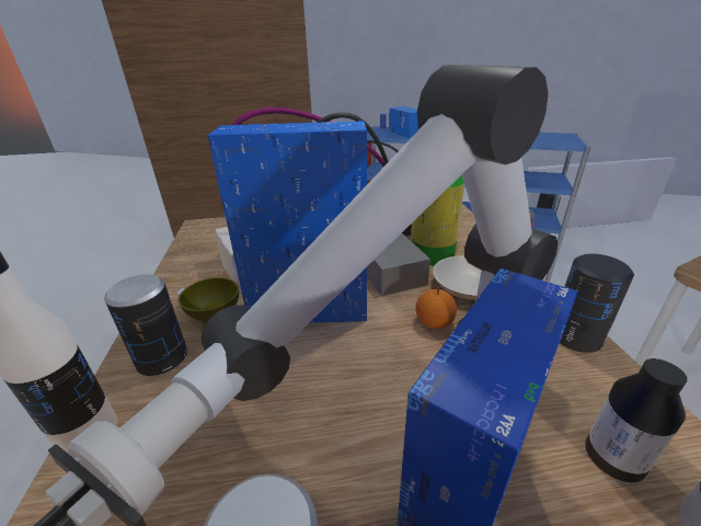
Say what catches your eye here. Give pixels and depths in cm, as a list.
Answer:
- can (595, 299): 45.5 cm
- bottle (638, 421): 32.0 cm
- box (399, 267): 60.5 cm

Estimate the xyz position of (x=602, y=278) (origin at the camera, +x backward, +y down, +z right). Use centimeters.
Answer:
(-44.1, 1.9, 30.3)

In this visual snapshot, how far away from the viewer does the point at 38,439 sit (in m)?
1.085

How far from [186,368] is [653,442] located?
418 millimetres

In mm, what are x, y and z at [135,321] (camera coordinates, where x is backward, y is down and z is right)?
(-432, 69, -254)

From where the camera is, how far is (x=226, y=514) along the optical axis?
0.781ft

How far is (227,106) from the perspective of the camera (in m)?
1.614

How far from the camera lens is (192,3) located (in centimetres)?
141.5

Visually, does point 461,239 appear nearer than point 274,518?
No

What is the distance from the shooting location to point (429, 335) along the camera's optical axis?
1.760ft

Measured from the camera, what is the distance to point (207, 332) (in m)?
0.380

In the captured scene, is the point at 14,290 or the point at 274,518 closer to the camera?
the point at 274,518

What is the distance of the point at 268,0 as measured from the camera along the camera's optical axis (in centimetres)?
144.5

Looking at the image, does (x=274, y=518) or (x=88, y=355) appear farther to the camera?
(x=88, y=355)

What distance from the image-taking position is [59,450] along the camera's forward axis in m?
0.273

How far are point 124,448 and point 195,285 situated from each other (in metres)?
0.368

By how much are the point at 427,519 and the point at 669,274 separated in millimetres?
2103

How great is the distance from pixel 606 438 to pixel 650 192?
2424 mm
